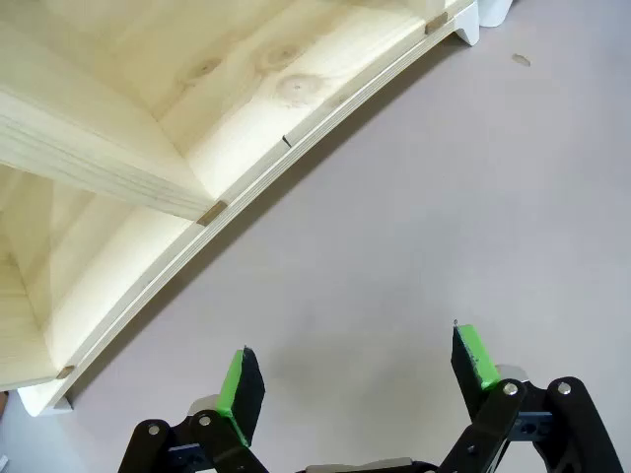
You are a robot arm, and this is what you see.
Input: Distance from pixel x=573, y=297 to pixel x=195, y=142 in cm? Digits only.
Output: 27.5
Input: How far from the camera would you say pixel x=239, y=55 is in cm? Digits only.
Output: 20.5
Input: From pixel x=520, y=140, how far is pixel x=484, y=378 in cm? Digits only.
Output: 20.2
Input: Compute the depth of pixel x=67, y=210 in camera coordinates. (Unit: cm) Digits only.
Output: 23.2
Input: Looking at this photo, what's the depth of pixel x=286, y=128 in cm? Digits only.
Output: 19.3
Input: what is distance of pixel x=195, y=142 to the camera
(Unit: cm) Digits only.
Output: 20.5
